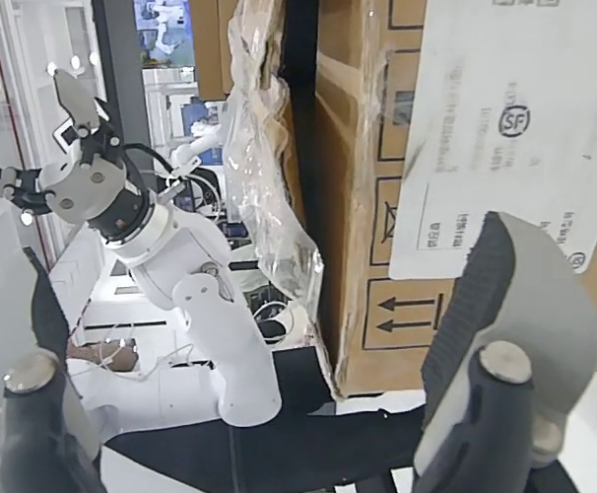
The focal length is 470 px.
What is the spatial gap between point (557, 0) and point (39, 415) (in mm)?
157

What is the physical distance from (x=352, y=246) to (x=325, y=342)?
0.062 metres

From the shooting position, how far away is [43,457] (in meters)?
0.068

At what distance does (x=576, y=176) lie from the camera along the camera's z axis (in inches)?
6.32

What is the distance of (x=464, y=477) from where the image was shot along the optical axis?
0.066 m

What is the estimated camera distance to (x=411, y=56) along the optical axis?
13.3 cm

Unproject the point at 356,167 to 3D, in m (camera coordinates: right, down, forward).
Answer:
(0.018, -0.023, 0.151)

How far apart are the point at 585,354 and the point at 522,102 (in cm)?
9.2

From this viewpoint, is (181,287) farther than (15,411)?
Yes

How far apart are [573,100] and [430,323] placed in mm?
92

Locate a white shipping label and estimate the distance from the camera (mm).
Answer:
(536,61), 138 mm

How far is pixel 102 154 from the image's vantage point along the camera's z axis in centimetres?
40.8

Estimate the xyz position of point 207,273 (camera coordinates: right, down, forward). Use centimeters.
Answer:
(-9.7, 3.5, 51.5)

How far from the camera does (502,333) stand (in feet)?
0.267

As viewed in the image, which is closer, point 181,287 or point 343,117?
point 343,117

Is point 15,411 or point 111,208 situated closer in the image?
point 15,411

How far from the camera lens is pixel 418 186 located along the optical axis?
155mm

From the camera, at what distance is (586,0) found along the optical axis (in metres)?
0.131
